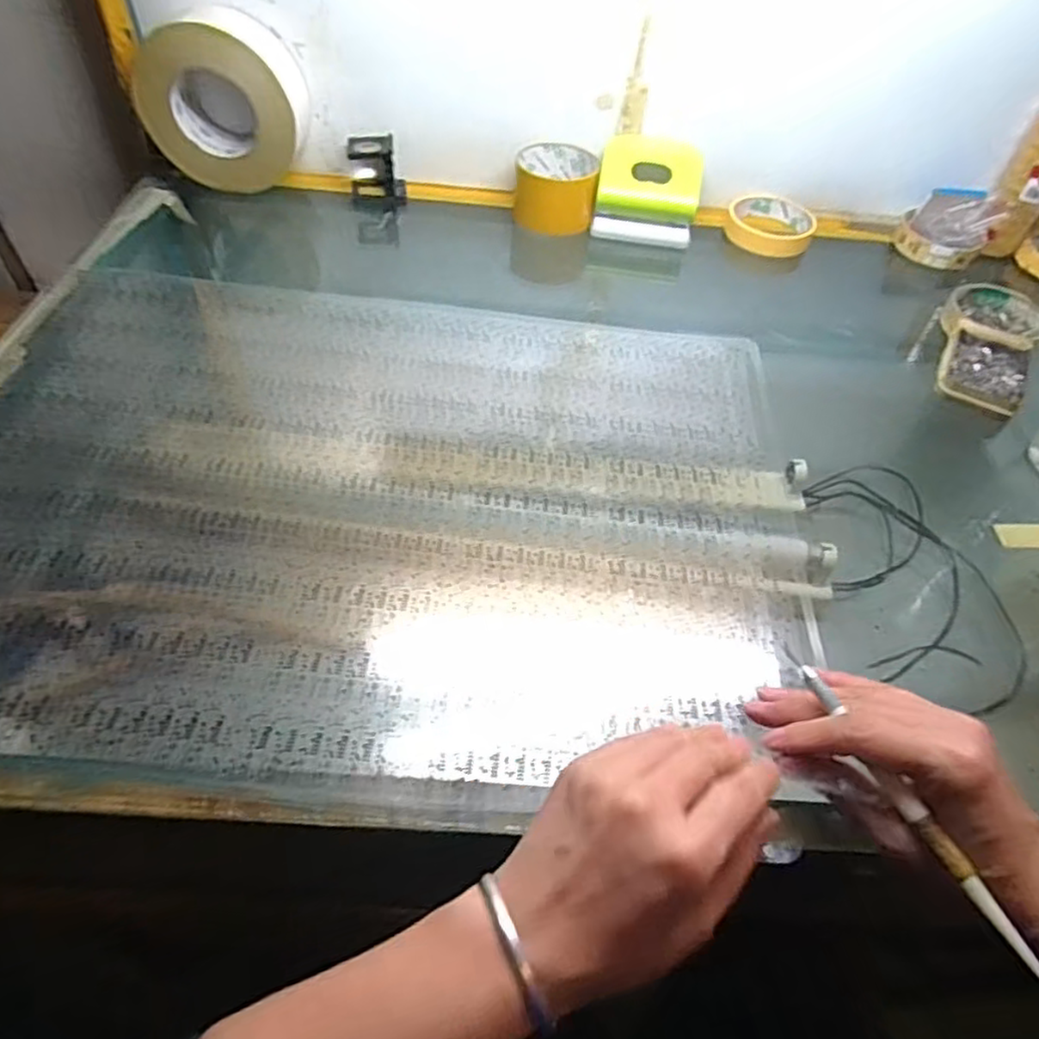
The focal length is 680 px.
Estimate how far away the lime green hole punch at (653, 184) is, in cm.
67.0
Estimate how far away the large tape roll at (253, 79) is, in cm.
63.9
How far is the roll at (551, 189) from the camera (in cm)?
69.4
